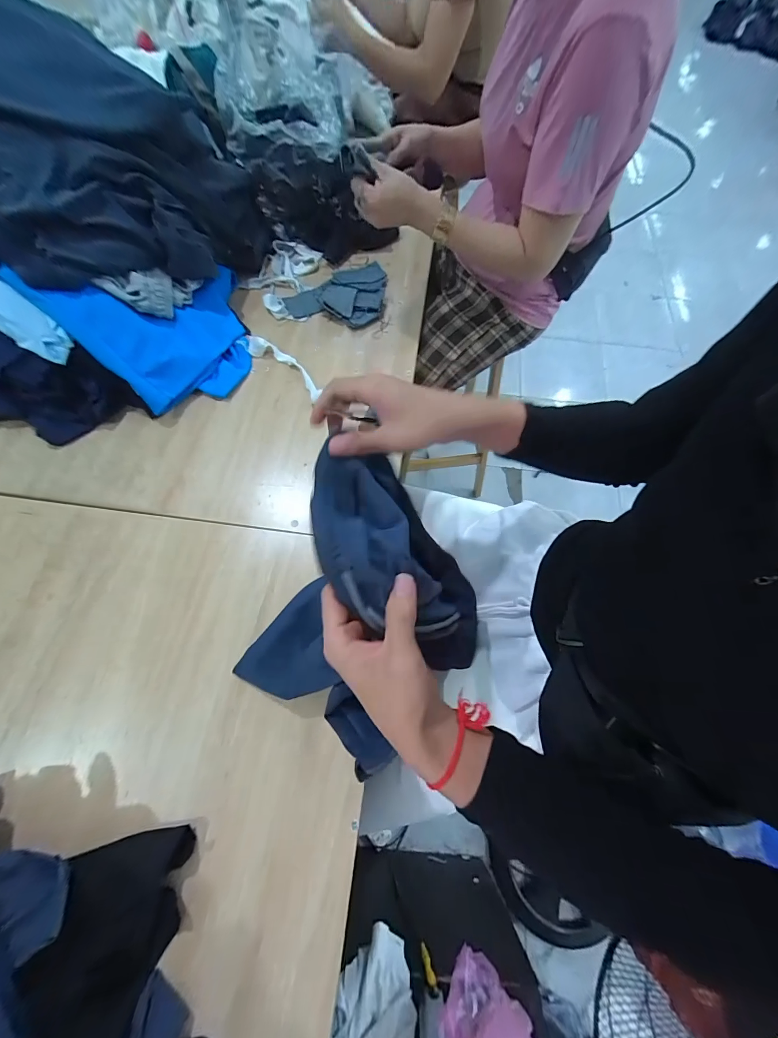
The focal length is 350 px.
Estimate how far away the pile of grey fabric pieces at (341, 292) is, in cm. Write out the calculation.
Endpoints: (288, 315), (382, 268)
Real span ≈ 22.3 cm
Span in the image = √((382 - 288)² + (315 - 268)²) = 105 px
Depth = focal length × real span / span in the image = 350 × 22.3 / 105 = 74.3 cm
